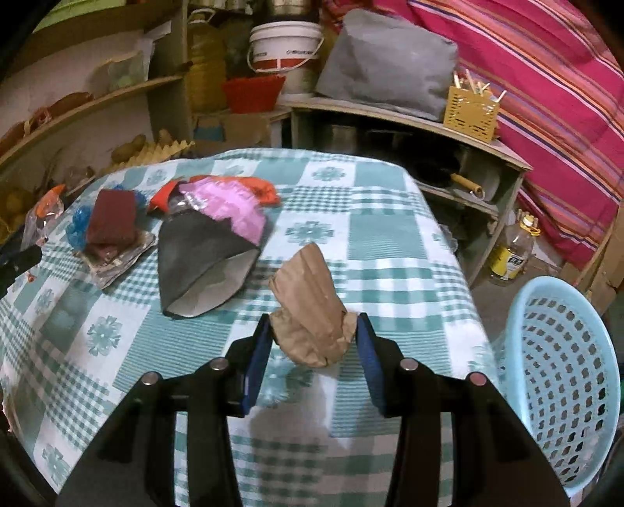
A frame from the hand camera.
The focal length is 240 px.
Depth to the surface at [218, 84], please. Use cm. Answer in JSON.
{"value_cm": 74.3}
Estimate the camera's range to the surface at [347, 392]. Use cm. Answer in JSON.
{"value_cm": 13.0}
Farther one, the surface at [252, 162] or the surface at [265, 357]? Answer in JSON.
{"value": "surface at [252, 162]"}
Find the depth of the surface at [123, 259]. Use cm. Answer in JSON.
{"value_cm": 20.5}
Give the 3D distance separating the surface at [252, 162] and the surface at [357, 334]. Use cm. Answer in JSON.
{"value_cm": 35.6}
